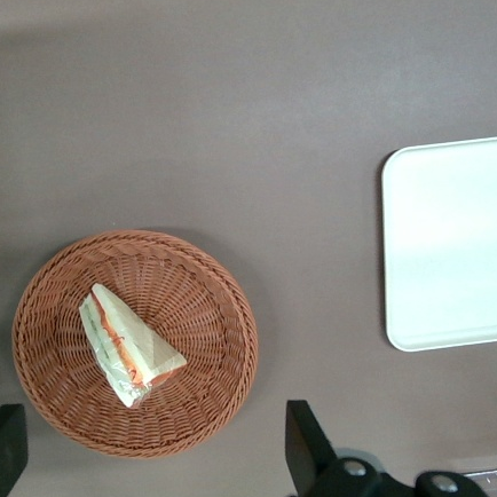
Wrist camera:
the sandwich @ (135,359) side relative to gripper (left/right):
left
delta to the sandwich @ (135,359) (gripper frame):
left: 6.9 cm, down: 10.4 cm, forward: 29.5 cm
